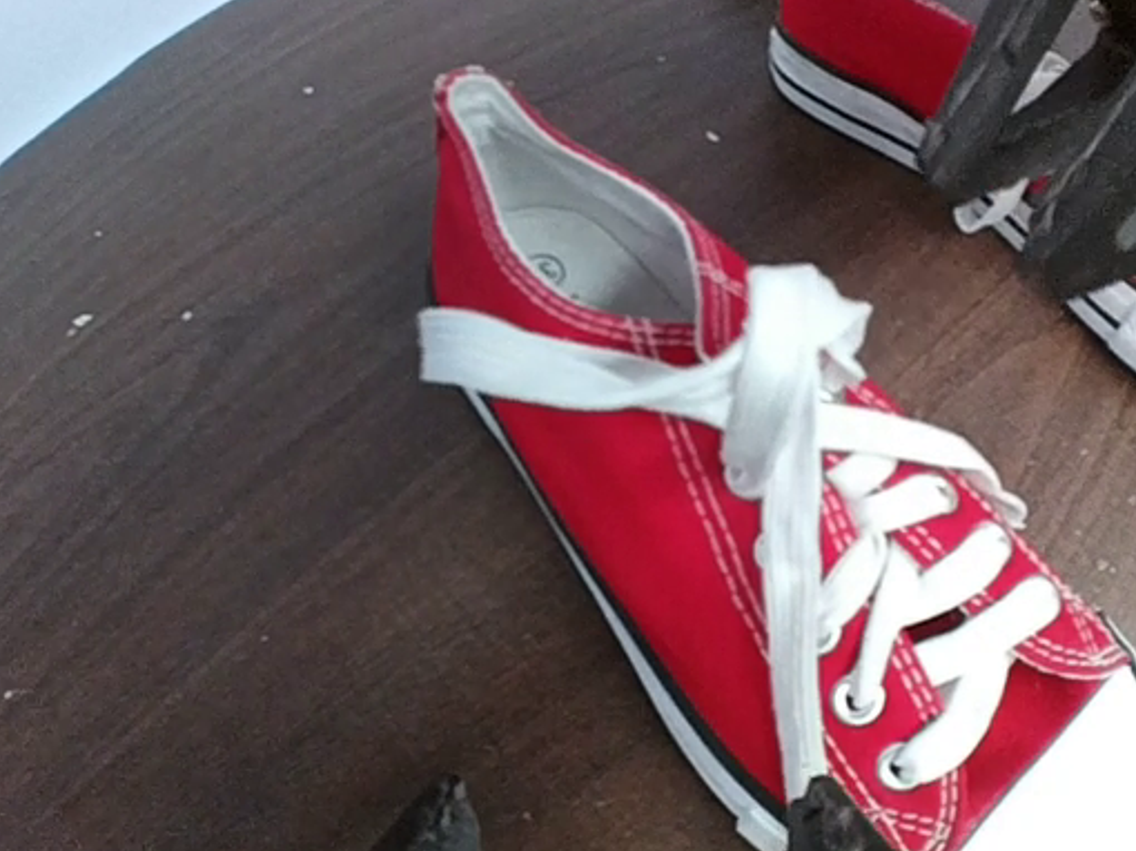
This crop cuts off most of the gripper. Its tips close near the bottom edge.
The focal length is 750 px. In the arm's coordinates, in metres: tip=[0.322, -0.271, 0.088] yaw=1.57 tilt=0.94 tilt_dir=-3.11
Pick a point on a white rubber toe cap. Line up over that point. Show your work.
White rubber toe cap: at (1083, 847)
Spot straight below the gripper: (645, 813)
Error right in the image ≈ 0.087 m
Error up in the image ≈ -0.016 m
Image right, in the arm's axes = (cos(yaw), sin(yaw)) = (cos(1.57), sin(1.57)) = (0.001, 1.000)
Image up, in the arm's axes = (-sin(yaw), cos(yaw)) = (-1.000, 0.001)
Move = error right × image right + error up × image up = 0.087 × (0.001, 1.000) + (-0.016) × (-1.000, 0.001) = (0.016, 0.087) m
Target = tip + move = (0.322, -0.271) + (0.016, 0.087) = (0.338, -0.184) m
Length of the move = √(0.016² + 0.087²) = 0.088 m
Lined up before the move (within 0.02 m)? 0.088 ≥ 0.02, so no
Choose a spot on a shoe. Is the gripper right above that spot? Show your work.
Shoe: at (816, 582)
Spot straight below the gripper: (645, 813)
Error right in the image ≈ 0.030 m
Error up in the image ≈ 0.037 m
Image right, in the arm's axes = (cos(yaw), sin(yaw)) = (cos(1.57), sin(1.57)) = (0.001, 1.000)
Image up, in the arm's axes = (-sin(yaw), cos(yaw)) = (-1.000, 0.001)
Move = error right × image right + error up × image up = 0.030 × (0.001, 1.000) + 0.037 × (-1.000, 0.001) = (-0.037, 0.030) m
Target = tip + move = (0.322, -0.271) + (-0.037, 0.030) = (0.285, -0.241) m
Length of the move = √((-0.037)² + 0.030²) = 0.048 m
Lined up (within 0.02 m)? 0.048 ≥ 0.02, so no
